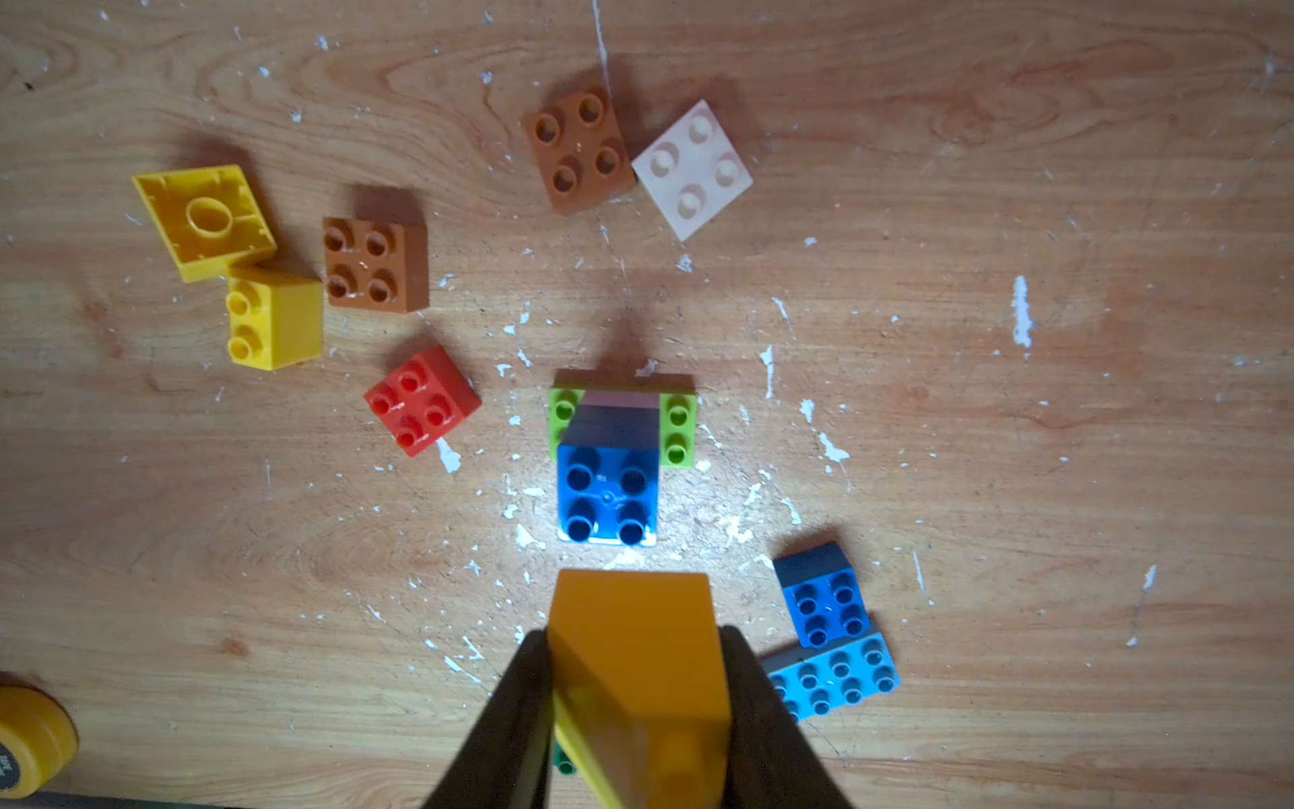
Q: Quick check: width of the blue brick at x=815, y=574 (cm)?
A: 3.1
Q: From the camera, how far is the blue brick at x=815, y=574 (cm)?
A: 20.2
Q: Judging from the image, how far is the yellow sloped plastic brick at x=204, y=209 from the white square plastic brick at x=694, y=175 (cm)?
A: 18.8
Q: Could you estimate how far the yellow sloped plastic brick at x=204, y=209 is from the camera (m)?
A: 0.174
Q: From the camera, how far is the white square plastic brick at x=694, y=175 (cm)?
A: 16.1
